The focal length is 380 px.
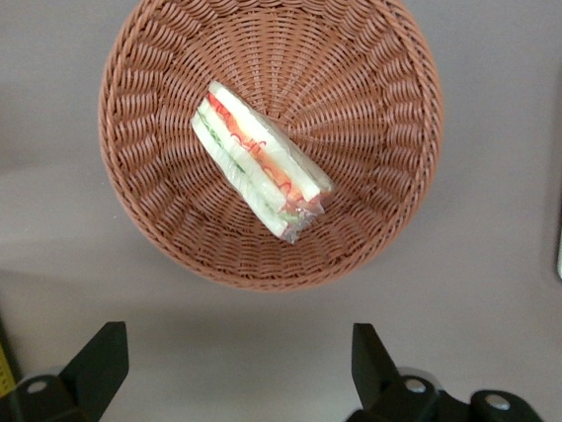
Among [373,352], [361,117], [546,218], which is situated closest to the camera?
[373,352]

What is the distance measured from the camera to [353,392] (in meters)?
0.484

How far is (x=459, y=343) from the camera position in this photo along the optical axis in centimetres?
45.8

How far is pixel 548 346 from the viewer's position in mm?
458

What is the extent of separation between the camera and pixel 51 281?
0.435m

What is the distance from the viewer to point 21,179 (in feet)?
1.296

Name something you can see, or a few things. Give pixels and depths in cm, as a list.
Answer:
- sandwich [260,161]: 28.7 cm

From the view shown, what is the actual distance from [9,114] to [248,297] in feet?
1.028

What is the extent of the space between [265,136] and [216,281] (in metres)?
0.156

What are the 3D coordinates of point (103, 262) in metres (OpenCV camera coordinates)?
(-0.201, 0.058, 0.427)

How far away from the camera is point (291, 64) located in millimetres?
342

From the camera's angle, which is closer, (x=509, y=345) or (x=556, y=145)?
(x=556, y=145)

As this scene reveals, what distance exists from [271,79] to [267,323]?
273 mm

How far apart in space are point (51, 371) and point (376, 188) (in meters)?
0.450

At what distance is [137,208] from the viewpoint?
346mm

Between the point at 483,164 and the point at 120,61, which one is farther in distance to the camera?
the point at 483,164

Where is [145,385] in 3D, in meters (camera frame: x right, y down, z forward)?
(-0.173, 0.223, 0.484)

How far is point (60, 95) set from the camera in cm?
36.7
